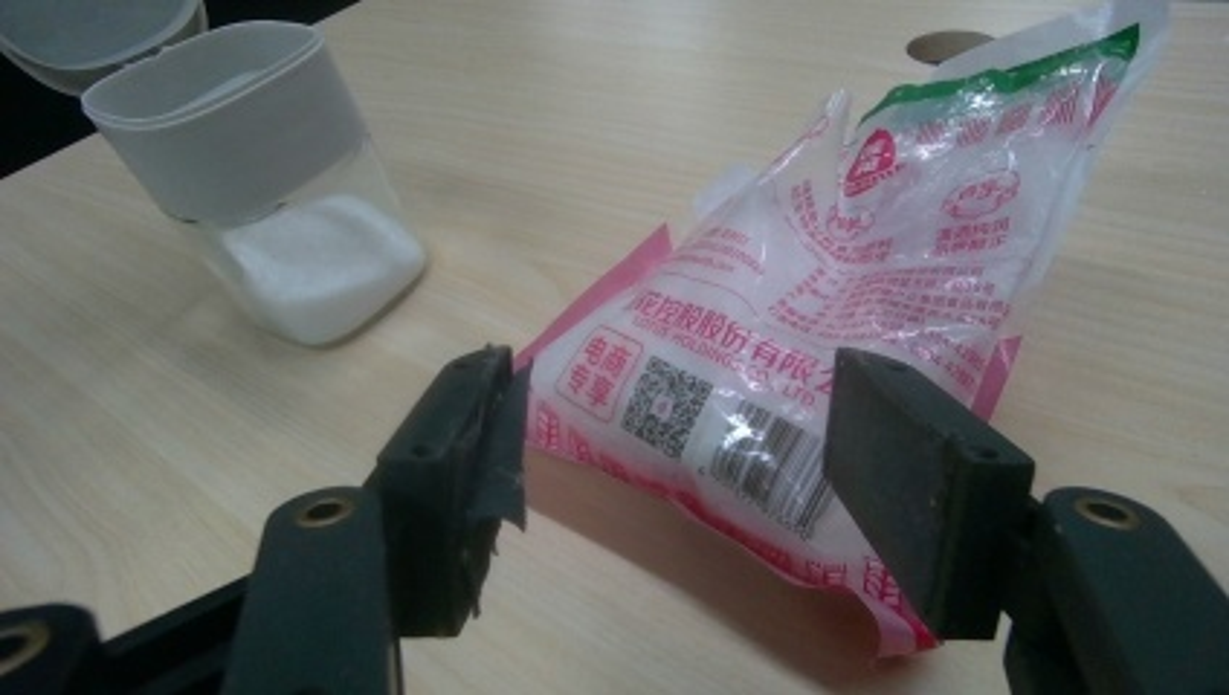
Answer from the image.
Prompt: Is the white lid at 227,120's width under 20 centimetres? Yes or no?
Response: yes

Prompt: What's the depth of the white lid at 227,120 in this frame?
Response: 19.8 centimetres

